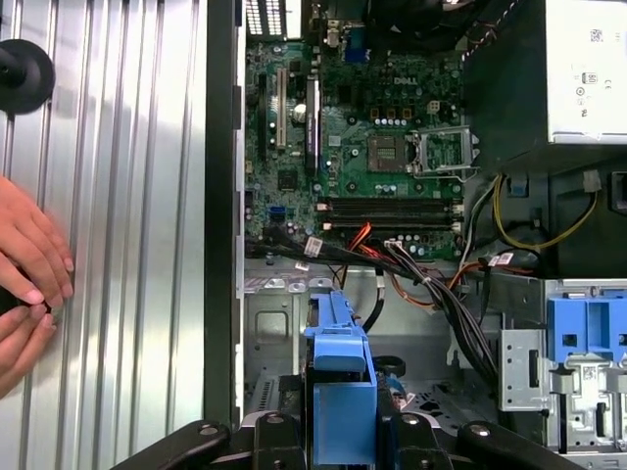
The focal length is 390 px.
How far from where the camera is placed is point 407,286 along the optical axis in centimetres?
44.7

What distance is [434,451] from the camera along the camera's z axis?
0.093 m

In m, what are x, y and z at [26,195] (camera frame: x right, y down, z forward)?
(-0.321, -0.049, 0.434)

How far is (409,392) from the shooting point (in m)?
0.430

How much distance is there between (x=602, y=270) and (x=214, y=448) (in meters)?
0.408

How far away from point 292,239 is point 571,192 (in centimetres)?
30.5

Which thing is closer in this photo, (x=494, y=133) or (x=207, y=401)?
(x=207, y=401)

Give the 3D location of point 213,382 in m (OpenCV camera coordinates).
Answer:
(-0.068, 0.098, 0.266)

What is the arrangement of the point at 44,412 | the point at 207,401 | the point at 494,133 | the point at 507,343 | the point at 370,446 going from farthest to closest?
the point at 44,412 > the point at 494,133 > the point at 507,343 > the point at 207,401 > the point at 370,446

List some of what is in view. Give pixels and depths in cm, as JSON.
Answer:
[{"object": "blue carrier", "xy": [338, 376], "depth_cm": 13.0}, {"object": "grey slot floor", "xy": [274, 328], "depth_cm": 43.6}]

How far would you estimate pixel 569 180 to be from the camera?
1.367 feet

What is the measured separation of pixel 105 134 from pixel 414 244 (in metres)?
0.371

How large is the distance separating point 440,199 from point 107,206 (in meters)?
0.374

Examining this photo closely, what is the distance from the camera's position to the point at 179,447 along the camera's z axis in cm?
9.5

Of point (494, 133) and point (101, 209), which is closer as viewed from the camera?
point (494, 133)

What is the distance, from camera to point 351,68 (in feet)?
1.425

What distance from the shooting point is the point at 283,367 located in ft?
1.434

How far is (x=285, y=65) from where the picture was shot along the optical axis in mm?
432
